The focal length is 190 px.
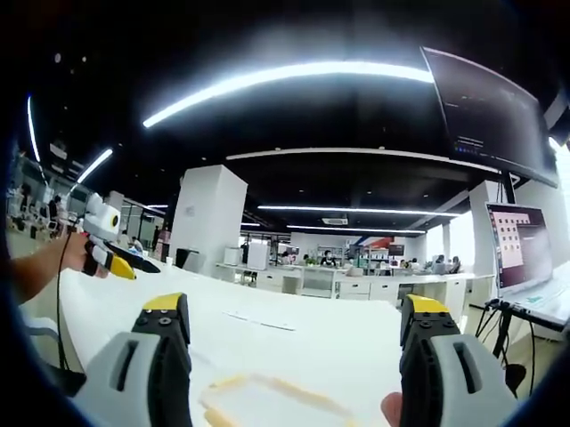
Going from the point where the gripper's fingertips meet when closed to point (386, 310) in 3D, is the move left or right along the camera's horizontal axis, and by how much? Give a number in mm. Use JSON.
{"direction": "right", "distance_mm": 457}

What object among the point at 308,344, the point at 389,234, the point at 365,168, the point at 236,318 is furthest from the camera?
the point at 389,234

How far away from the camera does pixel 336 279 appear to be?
2219mm

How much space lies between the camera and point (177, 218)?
334.8 cm

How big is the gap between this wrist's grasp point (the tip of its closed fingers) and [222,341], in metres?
0.417

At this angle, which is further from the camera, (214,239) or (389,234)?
(389,234)

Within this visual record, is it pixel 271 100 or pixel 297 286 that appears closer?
pixel 271 100

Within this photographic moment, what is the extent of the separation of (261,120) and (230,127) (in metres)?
0.543

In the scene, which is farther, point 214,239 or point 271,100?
point 214,239

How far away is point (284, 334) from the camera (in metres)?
0.492

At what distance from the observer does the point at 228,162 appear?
3.523 meters

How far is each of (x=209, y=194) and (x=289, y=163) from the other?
1.610m

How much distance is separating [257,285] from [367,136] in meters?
2.754

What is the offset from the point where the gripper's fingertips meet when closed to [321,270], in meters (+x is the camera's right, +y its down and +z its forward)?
(0.331, 0.627, 2.166)

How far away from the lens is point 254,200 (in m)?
5.318

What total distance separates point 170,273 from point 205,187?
2.543 meters

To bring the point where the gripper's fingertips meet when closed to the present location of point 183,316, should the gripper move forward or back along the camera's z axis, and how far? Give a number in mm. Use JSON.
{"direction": "back", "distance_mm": 46}

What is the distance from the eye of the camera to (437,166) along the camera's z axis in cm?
268.8

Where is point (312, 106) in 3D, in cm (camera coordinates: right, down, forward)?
(22.5, -143.8, 213.5)

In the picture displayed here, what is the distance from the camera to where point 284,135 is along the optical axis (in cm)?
275.3

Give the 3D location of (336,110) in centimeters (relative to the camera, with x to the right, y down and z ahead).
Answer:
(54.4, -140.0, 215.5)

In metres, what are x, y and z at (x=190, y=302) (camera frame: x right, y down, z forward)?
(-0.431, 0.355, 0.629)

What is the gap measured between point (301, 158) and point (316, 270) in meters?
1.987

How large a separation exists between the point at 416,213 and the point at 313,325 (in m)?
5.310

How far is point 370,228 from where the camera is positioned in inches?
218.67

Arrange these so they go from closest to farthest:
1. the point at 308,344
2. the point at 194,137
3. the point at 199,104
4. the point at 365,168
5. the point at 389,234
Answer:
the point at 308,344 → the point at 199,104 → the point at 194,137 → the point at 365,168 → the point at 389,234

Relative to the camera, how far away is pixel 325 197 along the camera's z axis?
15.566ft
